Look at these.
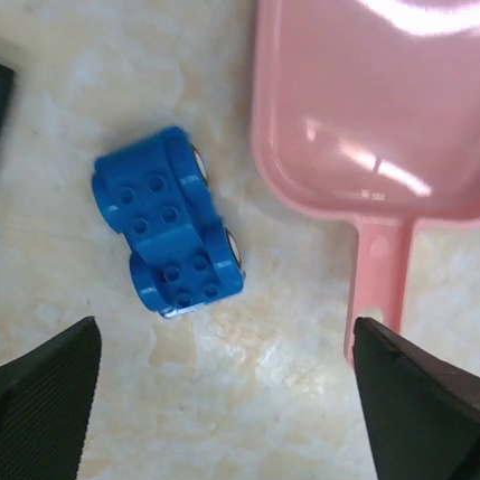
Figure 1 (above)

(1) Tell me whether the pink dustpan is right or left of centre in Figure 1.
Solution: Right.
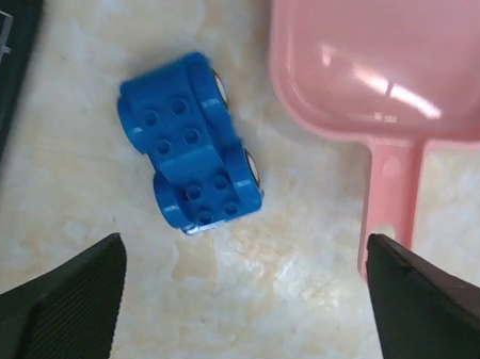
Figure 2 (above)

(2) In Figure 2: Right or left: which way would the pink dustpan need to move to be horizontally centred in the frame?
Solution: Left.
